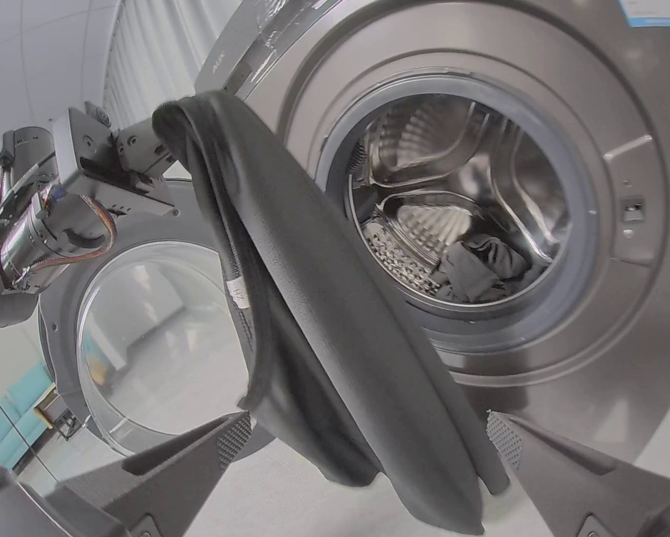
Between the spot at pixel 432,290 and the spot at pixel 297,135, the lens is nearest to the spot at pixel 297,135.
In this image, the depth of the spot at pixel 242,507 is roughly 19.1 inches.
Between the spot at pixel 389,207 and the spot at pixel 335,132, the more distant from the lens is the spot at pixel 389,207.
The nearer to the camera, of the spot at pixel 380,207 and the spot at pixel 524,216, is the spot at pixel 524,216.
